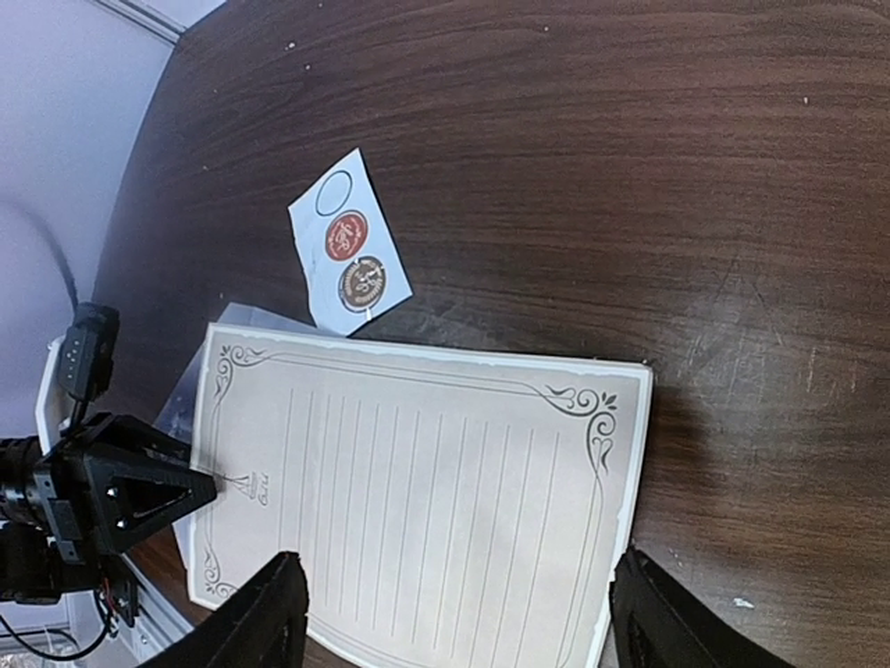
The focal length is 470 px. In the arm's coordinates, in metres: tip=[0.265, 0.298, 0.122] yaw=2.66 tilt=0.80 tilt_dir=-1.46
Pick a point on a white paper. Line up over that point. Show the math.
White paper: pixel (356, 279)
Spot straight below the gripper: (587, 509)
Gap right in the picture: about -0.123 m
Gap up in the picture: about 0.122 m
Picture right, in the arm's axes = (cos(yaw), sin(yaw)) = (cos(2.66), sin(2.66)) = (-0.886, 0.463)
Picture up, in the arm's axes = (-sin(yaw), cos(yaw)) = (-0.463, -0.886)
Move = gap right * picture right + gap up * picture up = -0.123 * (-0.886, 0.463) + 0.122 * (-0.463, -0.886) = (0.052, -0.165) m
Goal = tip + move = (0.265, 0.298) + (0.052, -0.165) = (0.317, 0.133) m
Length of the move = sqrt(0.052^2 + (-0.165)^2) = 0.173 m
Lined up already (within 0.02 m)? 0.173 >= 0.02, so no
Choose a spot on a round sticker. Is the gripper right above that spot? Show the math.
Round sticker: pixel (348, 233)
Spot straight below the gripper: (587, 509)
Gap right in the picture: about -0.130 m
Gap up in the picture: about 0.152 m
Picture right, in the arm's axes = (cos(yaw), sin(yaw)) = (cos(2.66), sin(2.66)) = (-0.886, 0.463)
Picture up, in the arm's axes = (-sin(yaw), cos(yaw)) = (-0.463, -0.886)
Move = gap right * picture right + gap up * picture up = -0.130 * (-0.886, 0.463) + 0.152 * (-0.463, -0.886) = (0.045, -0.195) m
Goal = tip + move = (0.265, 0.298) + (0.045, -0.195) = (0.310, 0.103) m
Length of the move = sqrt(0.045^2 + (-0.195)^2) = 0.200 m
Lined up (within 0.02 m)? 0.200 >= 0.02, so no
